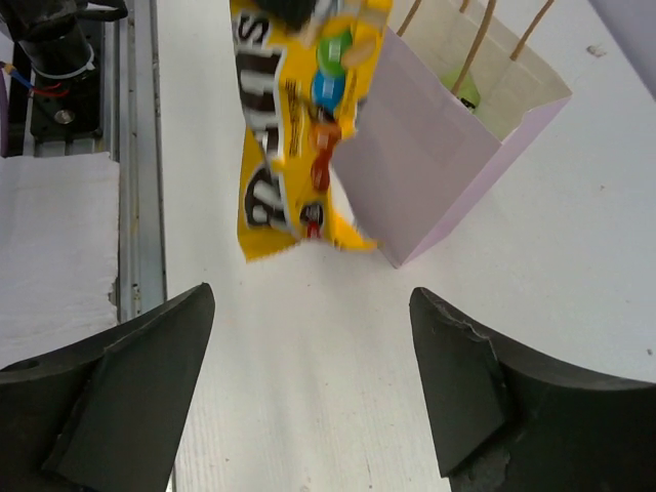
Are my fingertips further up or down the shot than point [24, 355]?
Up.
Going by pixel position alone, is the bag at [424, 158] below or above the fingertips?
Above.
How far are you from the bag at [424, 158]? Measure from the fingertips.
19 cm.
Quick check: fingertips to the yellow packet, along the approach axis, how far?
4 cm.
